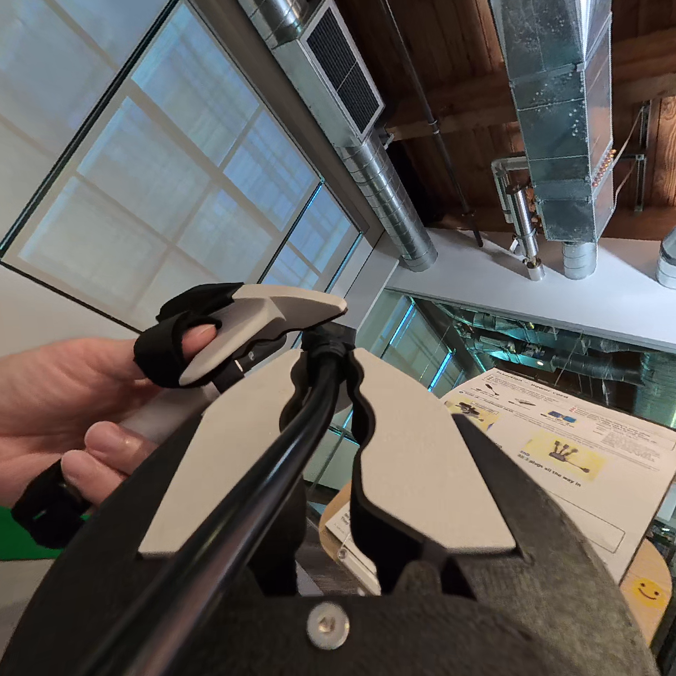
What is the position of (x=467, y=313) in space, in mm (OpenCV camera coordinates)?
(1453, -253, 4164)

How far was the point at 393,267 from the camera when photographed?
385.6 centimetres

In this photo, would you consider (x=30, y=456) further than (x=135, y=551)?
Yes

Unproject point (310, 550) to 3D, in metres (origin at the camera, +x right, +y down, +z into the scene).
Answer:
(-0.198, 1.512, 2.418)

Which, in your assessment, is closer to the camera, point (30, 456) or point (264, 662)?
point (264, 662)

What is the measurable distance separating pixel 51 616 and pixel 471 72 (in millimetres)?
3358

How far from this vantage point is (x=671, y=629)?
3611 mm

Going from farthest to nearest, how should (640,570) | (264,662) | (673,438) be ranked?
(673,438)
(640,570)
(264,662)

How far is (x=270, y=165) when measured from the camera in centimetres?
319.6

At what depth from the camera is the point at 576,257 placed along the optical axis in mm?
2670

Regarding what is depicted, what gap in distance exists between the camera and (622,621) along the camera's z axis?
0.166 feet

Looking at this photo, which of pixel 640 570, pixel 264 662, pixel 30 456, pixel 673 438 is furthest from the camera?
pixel 673 438

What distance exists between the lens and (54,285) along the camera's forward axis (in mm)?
2351

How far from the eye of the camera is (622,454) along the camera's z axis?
17.30 inches

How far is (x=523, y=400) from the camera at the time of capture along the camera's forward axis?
0.565m

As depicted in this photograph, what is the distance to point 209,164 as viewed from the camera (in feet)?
9.414

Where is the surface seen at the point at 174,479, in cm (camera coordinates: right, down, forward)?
(-3.5, 3.1, 7.4)

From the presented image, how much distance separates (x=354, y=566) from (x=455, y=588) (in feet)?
1.391

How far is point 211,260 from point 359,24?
2002 mm

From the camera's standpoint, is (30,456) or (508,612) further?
(30,456)

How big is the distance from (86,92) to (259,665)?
3088 millimetres

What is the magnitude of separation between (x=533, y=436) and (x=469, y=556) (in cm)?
50.0

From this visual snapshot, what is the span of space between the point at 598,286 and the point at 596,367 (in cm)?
165.5
